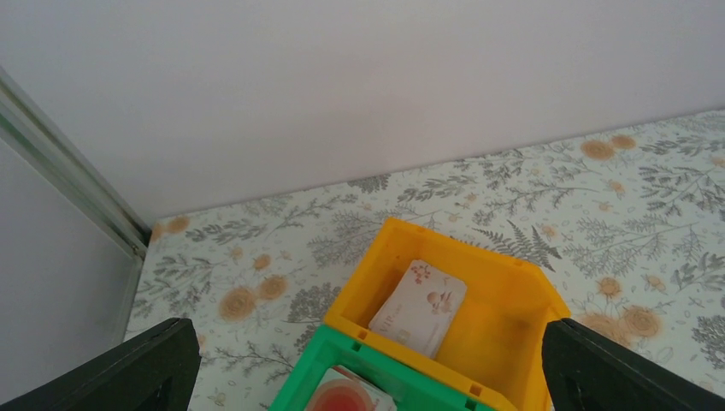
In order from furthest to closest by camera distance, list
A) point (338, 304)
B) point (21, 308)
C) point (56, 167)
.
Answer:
point (56, 167) > point (21, 308) > point (338, 304)

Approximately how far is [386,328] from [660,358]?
0.796ft

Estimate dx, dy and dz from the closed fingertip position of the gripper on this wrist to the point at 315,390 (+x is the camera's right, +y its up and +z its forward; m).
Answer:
(-0.041, -0.115, 0.202)

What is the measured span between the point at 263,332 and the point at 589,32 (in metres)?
0.476

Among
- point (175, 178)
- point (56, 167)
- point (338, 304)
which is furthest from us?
point (175, 178)

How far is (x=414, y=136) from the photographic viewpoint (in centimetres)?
47.4

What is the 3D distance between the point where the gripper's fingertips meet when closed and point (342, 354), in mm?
214

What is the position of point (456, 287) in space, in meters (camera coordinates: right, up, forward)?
(0.086, -0.077, 0.344)

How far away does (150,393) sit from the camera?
2.98 inches

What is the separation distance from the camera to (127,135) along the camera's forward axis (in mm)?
402

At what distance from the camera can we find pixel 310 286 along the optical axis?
0.407m

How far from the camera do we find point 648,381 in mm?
60

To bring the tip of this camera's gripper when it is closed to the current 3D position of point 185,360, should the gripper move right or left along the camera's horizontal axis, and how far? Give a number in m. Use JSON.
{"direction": "left", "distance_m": 0.045}

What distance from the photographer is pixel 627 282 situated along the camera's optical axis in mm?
371

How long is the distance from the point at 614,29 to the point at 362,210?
350 millimetres

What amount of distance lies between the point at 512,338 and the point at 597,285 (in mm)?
109

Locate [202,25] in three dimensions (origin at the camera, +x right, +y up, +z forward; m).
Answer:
(-0.146, 0.162, 0.331)

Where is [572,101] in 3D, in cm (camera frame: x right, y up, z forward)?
(26.9, 13.2, 47.3)

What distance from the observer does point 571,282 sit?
377 millimetres

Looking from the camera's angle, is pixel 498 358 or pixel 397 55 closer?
pixel 498 358

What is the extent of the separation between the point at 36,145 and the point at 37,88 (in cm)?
5.6

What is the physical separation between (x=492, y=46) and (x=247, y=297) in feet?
1.252

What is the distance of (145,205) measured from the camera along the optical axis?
482 mm

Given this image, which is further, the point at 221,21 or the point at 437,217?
the point at 437,217

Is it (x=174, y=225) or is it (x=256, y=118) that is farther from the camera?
(x=174, y=225)

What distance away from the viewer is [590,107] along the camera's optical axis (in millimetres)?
486

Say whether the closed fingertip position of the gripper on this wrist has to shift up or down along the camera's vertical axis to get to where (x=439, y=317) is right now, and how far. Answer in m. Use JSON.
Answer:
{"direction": "down", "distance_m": 0.065}
